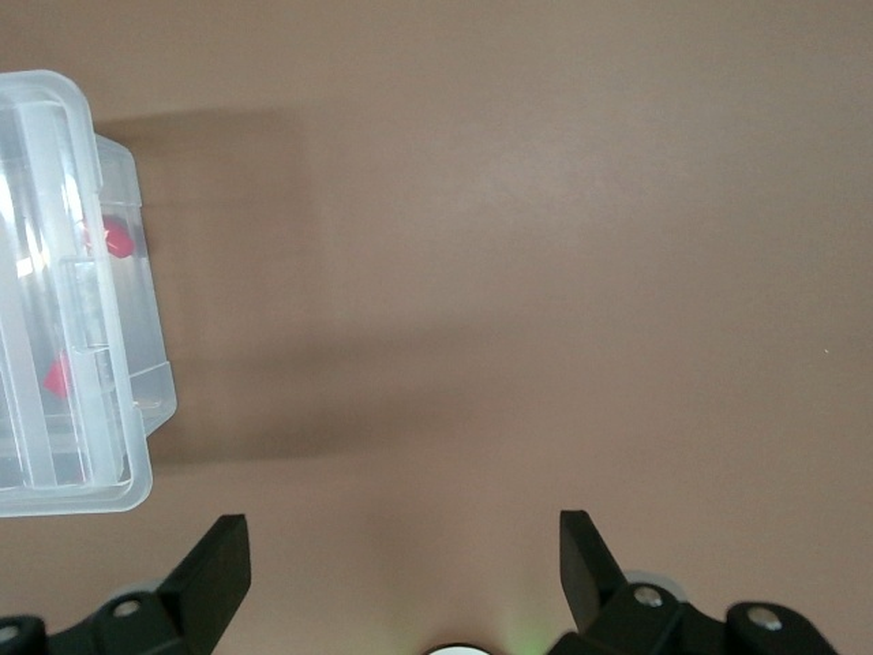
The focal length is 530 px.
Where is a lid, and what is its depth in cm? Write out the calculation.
Position in the image: (77, 365)
Edges: (75, 86), (75, 512)
Span in pixels = 512 − 86 = 426 px
Physical span ≈ 38.5 cm
Distance = focal length × physical span / span in pixels = 530 × 38.5 / 426 = 47.9 cm
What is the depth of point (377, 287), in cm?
62.9
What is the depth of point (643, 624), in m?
0.10
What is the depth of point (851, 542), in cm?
64.5
